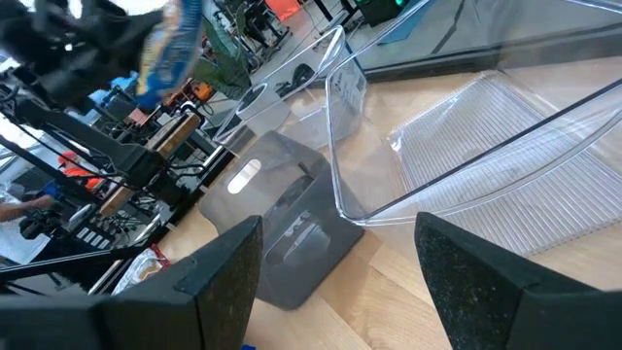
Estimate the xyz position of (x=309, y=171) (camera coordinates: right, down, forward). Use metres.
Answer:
(-0.003, -0.001, 0.430)

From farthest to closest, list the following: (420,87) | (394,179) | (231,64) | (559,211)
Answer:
(231,64)
(420,87)
(394,179)
(559,211)

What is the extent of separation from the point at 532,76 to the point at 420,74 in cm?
16.1

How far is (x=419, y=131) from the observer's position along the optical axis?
13.52 inches

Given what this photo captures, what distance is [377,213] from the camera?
0.163 meters

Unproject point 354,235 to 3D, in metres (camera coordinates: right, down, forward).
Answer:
(0.040, 0.059, 0.297)

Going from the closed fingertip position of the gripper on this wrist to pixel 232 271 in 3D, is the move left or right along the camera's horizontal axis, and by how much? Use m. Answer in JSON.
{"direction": "left", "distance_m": 0.029}

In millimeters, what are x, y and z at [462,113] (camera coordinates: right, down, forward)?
(152, -60, 318)

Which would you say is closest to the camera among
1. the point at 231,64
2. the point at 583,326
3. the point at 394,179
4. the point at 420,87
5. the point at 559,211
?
the point at 583,326

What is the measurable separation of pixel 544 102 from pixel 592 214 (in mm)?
114

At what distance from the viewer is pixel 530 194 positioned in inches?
8.63

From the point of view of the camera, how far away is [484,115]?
0.973 ft

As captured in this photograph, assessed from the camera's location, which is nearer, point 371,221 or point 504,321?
point 504,321

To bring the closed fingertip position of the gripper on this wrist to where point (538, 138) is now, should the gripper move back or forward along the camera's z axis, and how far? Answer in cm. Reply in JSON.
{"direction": "forward", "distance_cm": 4.3}

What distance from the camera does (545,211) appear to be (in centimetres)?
20.6

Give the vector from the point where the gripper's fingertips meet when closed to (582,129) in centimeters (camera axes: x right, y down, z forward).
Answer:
(11.1, -3.8, 3.1)

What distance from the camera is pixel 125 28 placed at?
1.265 ft

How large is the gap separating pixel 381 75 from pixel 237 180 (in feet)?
0.898

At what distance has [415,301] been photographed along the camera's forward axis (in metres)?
0.225

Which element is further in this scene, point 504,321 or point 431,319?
point 431,319

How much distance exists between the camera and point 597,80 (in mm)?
243

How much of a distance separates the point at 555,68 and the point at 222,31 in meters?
0.572

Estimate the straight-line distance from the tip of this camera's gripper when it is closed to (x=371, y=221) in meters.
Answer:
0.059

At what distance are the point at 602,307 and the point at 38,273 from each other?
2.848 ft

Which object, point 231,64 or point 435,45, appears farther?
point 231,64

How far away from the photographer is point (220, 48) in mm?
632

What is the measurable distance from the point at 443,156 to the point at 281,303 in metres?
0.204
